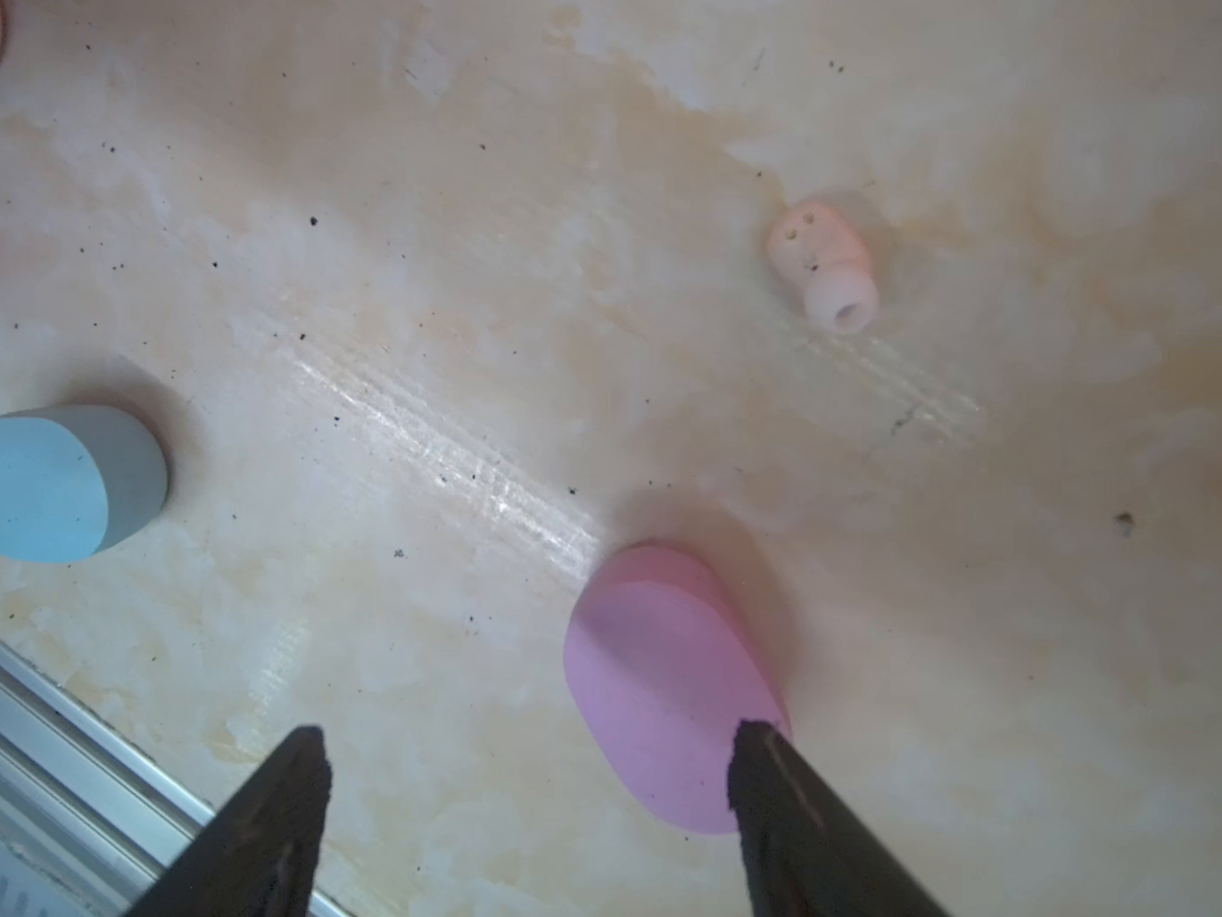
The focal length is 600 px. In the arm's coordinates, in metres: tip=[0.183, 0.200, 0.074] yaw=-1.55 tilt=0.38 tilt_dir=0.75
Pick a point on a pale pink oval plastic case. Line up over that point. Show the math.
Pale pink oval plastic case: pixel (664, 668)
Spot straight below the gripper: (577, 619)
Offset right in the picture ≈ 0.020 m
Offset up in the picture ≈ -0.006 m
Picture right, in the arm's axes = (cos(yaw), sin(yaw)) = (cos(-1.55), sin(-1.55)) = (0.021, -1.000)
Picture up, in the arm's axes = (-sin(yaw), cos(yaw)) = (1.000, 0.021)
Move = offset right × picture right + offset up × picture up = 0.020 × (0.021, -1.000) + (-0.006) × (1.000, 0.021) = (-0.006, -0.020) m
New position = tip + move = (0.183, 0.200) + (-0.006, -0.020) = (0.177, 0.180) m
Distance to move = √((-0.006)² + (-0.020)²) = 0.021 m
Lined up to begin with (within 0.02 m)? 0.021 ≥ 0.02, so no
